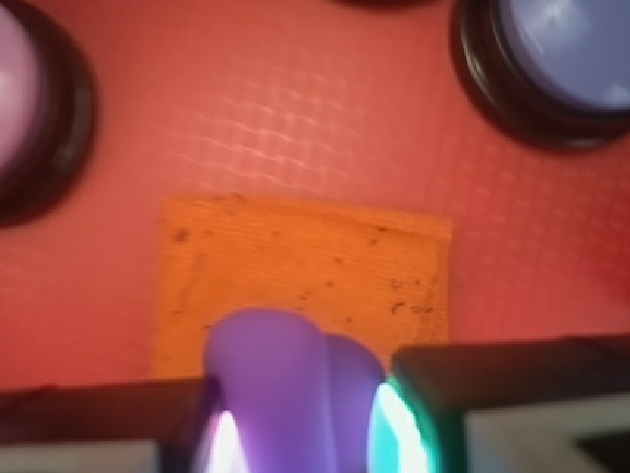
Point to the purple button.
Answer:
[594,9]

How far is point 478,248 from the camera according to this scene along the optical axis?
18.4 centimetres

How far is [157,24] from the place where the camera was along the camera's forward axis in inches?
7.06

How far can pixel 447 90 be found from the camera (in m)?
0.184

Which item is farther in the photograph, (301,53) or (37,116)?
(301,53)

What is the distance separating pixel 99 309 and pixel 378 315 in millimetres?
102

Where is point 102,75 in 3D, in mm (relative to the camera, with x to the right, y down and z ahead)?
(-80, -60, 178)

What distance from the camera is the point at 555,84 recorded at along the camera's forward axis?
155mm

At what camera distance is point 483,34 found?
16.4 cm

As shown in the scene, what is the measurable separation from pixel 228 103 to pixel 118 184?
51mm

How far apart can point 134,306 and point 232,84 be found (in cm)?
9.0

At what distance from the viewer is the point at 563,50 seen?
152 mm

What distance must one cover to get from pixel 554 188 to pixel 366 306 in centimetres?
8.9

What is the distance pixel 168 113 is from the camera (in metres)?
0.179

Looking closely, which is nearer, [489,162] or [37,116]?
[37,116]

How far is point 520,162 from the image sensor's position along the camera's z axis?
0.608ft

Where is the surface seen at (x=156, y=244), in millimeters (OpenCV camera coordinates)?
(-59, 3, 178)
